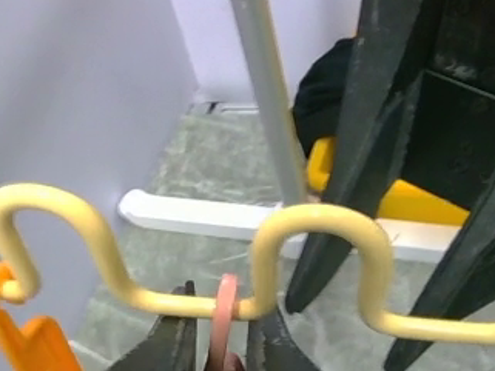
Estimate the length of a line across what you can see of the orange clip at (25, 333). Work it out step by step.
Physical size ≈ 1.4 cm
Edge pixels: (1, 349), (51, 318)
Size in the image = √((51 − 1)² + (349 − 318)²) = 59 px
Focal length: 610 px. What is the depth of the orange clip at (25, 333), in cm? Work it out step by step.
Distance = focal length × physical size / size in the image = 610 × 1.4 / 59 = 14.5 cm
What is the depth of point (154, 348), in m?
0.104
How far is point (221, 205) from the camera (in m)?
0.588
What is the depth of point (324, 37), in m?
0.696
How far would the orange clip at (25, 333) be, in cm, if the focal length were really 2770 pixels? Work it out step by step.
Distance = focal length × physical size / size in the image = 2770 × 1.4 / 59 = 65.7 cm
